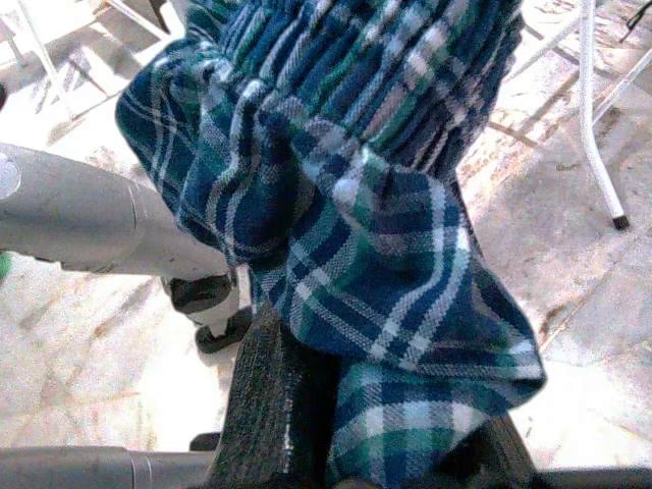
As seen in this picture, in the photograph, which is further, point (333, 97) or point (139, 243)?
point (139, 243)

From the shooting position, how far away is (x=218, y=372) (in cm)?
93.6

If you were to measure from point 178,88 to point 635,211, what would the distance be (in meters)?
1.108

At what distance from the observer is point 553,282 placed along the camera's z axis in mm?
859

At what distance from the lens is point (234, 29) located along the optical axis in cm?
7.3

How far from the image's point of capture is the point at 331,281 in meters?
0.062

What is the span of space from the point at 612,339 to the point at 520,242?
25.3 centimetres

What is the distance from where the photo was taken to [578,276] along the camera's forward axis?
33.83 inches

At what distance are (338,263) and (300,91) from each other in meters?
0.030

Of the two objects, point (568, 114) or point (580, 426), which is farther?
point (568, 114)

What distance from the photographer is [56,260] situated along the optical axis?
0.316m

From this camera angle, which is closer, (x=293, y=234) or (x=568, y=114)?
(x=293, y=234)

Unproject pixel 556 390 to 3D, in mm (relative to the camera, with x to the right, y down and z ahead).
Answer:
(431, 278, 760)

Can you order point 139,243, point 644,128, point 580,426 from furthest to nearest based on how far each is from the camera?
point 644,128
point 580,426
point 139,243

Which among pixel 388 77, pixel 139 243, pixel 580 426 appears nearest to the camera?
pixel 388 77

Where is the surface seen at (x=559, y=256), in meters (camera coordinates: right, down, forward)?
(0.508, 0.034, 0.885)

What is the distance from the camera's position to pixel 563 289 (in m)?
0.850

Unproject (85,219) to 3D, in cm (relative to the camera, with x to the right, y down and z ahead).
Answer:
(-17.8, -1.6, 30.6)

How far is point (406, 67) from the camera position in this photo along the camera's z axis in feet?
0.214

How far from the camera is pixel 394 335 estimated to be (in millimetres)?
58

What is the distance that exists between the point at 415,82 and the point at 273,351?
0.160ft

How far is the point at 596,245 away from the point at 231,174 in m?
1.021

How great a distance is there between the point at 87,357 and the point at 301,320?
1.142m
